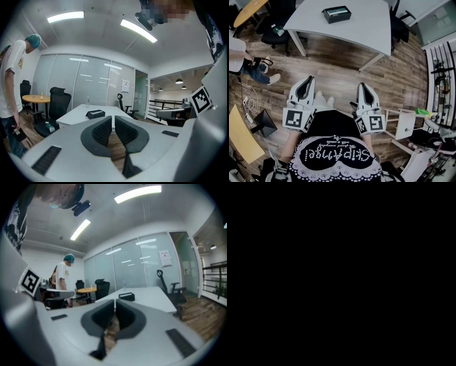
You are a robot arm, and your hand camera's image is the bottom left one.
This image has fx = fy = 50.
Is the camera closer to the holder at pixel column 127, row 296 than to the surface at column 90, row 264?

Yes

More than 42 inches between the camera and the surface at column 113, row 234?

Yes

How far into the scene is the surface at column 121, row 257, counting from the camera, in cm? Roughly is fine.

192 centimetres from the camera.

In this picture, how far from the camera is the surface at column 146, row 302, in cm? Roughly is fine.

I'd estimate 55 centimetres.

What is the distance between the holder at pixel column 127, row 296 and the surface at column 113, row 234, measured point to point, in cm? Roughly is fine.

I'd say 261 centimetres.

